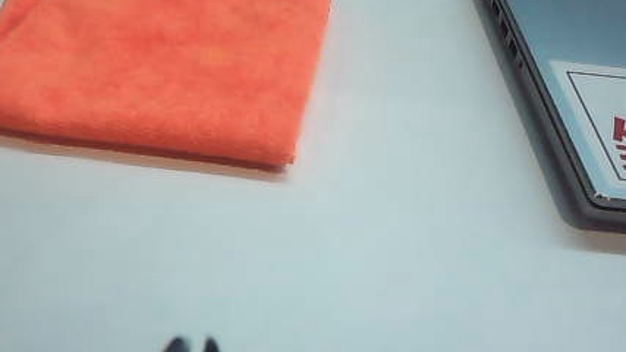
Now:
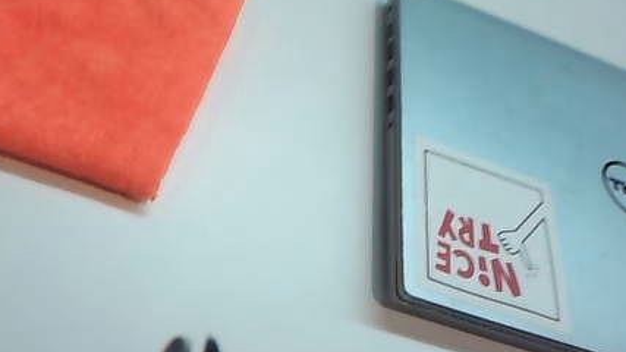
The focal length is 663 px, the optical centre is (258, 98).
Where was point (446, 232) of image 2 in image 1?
[622, 136]
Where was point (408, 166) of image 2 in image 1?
[553, 87]
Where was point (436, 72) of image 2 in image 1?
[550, 10]
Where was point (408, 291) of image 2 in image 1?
[602, 194]
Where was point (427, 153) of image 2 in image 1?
[570, 74]
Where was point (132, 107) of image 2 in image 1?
[250, 86]
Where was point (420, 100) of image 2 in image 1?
[543, 33]
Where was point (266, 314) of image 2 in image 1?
[446, 250]
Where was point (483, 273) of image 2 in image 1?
out of view
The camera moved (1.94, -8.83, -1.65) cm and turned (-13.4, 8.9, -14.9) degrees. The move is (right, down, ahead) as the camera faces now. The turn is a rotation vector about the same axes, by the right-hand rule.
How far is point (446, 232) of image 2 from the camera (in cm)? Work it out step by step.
Same point in image 1: (622, 136)
Lens distortion: small
Without the rotation = (622, 136) rotated by (13.4, -8.9, 14.9) degrees = (497, 58)
Parallax in y = 58 - 232 = -174 px
Pixels from centre = 58 - 98 = -40 px
Depth = (focal length × move down - pixels from centre × move ahead) / parallax = (663 × (-8.83) - (-40) × (-1.65)) / (-174) = (-5854.29 - 66) / (-174) = -5920.29 / (-174) = 34.0 cm
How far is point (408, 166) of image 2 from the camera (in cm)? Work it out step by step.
Same point in image 1: (553, 87)
Lens distortion: small
Without the rotation = (553, 87) rotated by (13.4, -8.9, 14.9) degrees = (454, -3)
Parallax in y = -3 - 166 = -169 px
Pixels from centre = -3 - 98 = -101 px
Depth = (focal length × move down - pixels from centre × move ahead) / parallax = (663 × (-8.83) - (-101) × (-1.65)) / (-169) = (-5854.29 - 166.65) / (-169) = -6020.94 / (-169) = 35.6 cm
